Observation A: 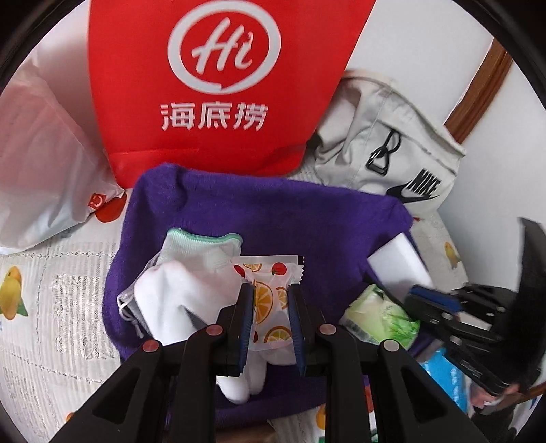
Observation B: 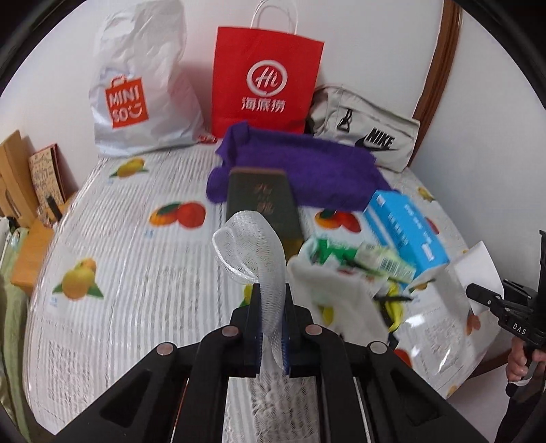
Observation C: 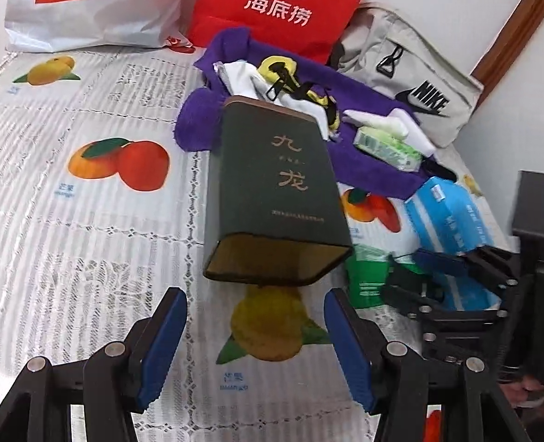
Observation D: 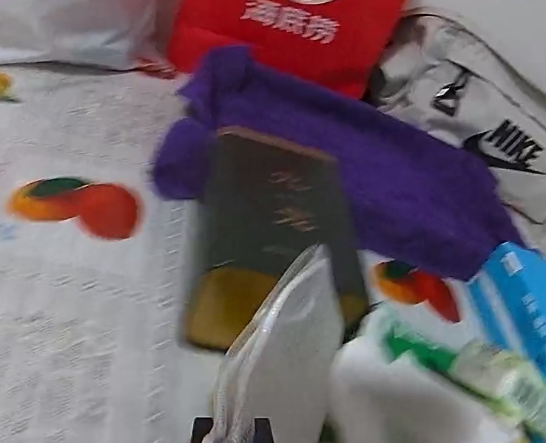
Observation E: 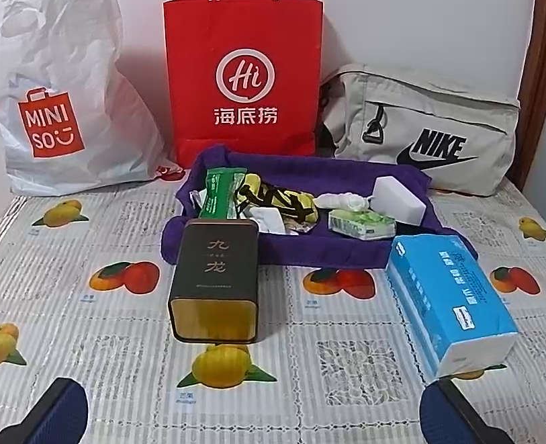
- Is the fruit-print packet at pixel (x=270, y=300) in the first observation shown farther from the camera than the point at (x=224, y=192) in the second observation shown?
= no
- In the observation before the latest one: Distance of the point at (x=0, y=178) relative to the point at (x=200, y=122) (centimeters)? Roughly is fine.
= 14
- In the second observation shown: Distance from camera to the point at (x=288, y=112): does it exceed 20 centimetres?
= yes
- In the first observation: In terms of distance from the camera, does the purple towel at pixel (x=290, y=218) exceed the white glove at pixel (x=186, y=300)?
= yes
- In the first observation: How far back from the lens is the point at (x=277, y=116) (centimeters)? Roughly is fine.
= 18
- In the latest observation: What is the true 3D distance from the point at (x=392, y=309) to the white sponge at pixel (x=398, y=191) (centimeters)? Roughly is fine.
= 17
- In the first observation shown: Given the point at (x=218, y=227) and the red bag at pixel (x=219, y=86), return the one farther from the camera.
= point at (x=218, y=227)
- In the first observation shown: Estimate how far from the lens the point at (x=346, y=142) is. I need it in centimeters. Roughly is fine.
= 23
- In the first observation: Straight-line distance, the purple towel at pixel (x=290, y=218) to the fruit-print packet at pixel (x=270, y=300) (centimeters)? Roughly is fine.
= 13
